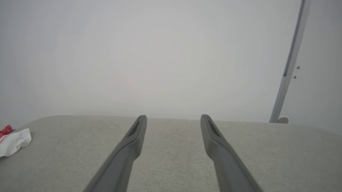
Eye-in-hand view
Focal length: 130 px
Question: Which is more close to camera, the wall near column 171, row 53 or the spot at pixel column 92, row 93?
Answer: the wall near column 171, row 53

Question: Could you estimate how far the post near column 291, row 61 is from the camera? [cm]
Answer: ~47.4 centimeters

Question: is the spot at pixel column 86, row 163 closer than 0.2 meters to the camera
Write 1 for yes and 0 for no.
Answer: 0

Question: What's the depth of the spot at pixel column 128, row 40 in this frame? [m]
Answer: ~0.472 meters

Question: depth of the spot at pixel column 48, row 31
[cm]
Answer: ~49.8 centimeters

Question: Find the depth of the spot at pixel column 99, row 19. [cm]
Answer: ~45.7 centimeters

